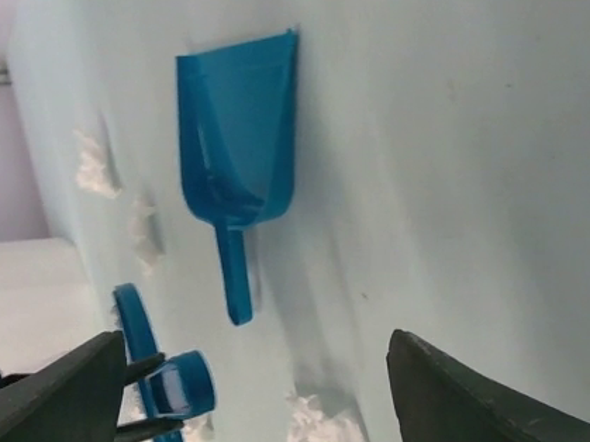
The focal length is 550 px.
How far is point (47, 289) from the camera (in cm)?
74.8
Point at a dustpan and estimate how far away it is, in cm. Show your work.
Location: (234, 89)
Endpoints: (236, 45), (236, 324)
Span in the image = 324 - 45 = 279 px
True span ≈ 18.2 cm
Depth = focal length * true span / span in the image = 550 * 18.2 / 279 = 35.9 cm
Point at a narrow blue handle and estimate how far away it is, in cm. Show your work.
Location: (231, 244)
Endpoints: (228, 228), (242, 323)
Span in the image = sqrt((242 - 228)^2 + (323 - 228)^2) = 96 px
True span ≈ 6.6 cm
Depth = focal length * true span / span in the image = 550 * 6.6 / 96 = 37.8 cm
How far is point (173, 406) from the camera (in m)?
0.19
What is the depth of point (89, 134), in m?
0.63
